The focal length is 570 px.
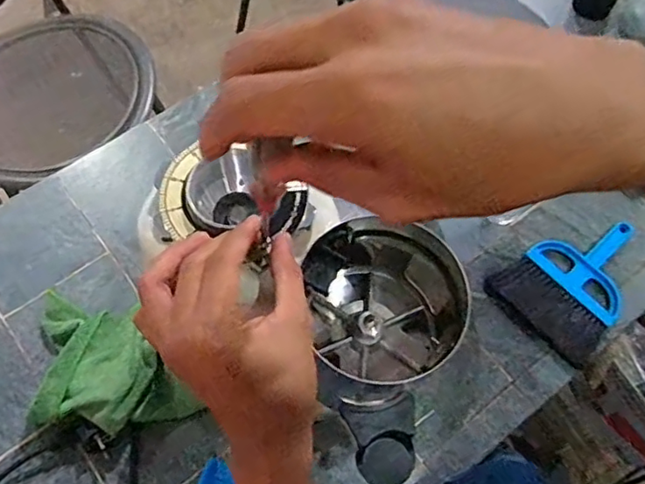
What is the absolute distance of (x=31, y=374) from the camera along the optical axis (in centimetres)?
67.9

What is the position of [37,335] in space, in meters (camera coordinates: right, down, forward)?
(-0.352, 0.116, 0.700)

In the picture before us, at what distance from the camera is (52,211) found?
0.78 meters

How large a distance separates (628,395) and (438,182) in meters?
1.05

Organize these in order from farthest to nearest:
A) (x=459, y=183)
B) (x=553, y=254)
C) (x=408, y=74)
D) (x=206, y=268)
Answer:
(x=553, y=254) → (x=206, y=268) → (x=459, y=183) → (x=408, y=74)

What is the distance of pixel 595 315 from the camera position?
0.73 meters

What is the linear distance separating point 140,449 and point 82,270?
24.4 centimetres

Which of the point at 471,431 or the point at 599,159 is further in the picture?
the point at 471,431

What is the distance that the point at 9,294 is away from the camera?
2.378 ft

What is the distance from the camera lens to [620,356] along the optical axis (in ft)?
3.48

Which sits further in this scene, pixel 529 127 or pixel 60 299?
pixel 60 299

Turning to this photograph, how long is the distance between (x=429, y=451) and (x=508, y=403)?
116 millimetres

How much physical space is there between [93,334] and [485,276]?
1.597 ft

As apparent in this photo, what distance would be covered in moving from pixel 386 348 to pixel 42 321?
1.504ft

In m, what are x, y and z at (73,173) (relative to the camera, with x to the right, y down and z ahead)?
(-0.350, -0.095, 0.801)

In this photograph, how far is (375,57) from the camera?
179 millimetres

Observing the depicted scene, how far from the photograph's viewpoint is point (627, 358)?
3.491 feet

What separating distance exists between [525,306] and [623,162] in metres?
0.56

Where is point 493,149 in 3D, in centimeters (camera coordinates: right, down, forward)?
(5.8, -3.1, 19.4)

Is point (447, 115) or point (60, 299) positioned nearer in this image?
point (447, 115)

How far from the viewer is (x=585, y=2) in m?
0.95

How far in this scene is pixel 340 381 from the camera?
1.544 ft

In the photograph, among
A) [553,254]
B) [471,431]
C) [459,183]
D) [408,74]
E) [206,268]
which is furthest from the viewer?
[553,254]
